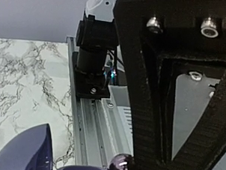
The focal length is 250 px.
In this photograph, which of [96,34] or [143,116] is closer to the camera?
[143,116]

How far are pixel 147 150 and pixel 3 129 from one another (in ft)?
1.085

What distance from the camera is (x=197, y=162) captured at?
0.076 meters

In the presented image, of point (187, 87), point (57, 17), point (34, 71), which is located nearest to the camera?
point (34, 71)

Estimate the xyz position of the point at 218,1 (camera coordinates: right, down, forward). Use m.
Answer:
(0.035, -0.027, 0.075)

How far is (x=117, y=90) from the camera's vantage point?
53.9cm

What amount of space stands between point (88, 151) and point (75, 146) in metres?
0.021

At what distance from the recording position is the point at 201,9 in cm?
7.8

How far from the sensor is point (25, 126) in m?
0.379

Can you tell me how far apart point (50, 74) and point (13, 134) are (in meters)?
0.199

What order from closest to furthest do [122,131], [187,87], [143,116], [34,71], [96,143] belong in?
1. [143,116]
2. [96,143]
3. [122,131]
4. [34,71]
5. [187,87]

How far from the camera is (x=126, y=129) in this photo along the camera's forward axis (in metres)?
0.432

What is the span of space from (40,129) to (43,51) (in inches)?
21.99

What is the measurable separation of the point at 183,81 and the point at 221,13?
0.601m

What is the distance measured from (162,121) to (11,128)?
1.079ft

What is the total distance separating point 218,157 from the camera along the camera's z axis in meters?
0.078

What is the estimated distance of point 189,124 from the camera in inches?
19.38

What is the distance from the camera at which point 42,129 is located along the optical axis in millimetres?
93

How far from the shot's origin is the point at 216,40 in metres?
0.081

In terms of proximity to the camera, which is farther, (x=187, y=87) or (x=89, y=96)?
(x=187, y=87)

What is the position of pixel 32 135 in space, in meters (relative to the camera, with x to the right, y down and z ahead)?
(-0.029, 0.018, 0.088)

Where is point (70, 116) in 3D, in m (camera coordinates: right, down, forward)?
(-0.072, 0.054, 0.425)

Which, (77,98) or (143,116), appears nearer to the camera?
(143,116)
